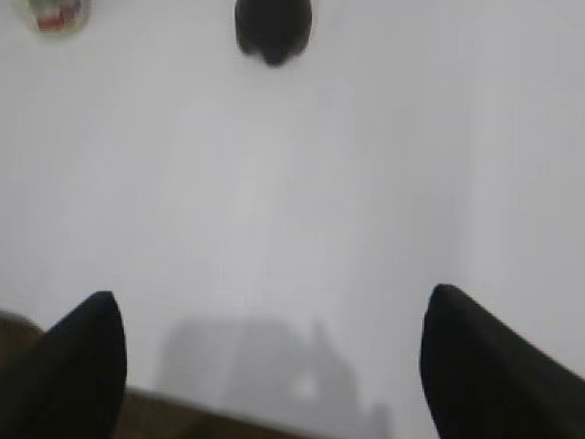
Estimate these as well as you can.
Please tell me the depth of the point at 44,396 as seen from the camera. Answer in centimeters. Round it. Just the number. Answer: 8
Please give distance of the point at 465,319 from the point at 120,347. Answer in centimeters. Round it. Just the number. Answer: 7
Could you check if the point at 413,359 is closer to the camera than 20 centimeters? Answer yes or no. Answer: no
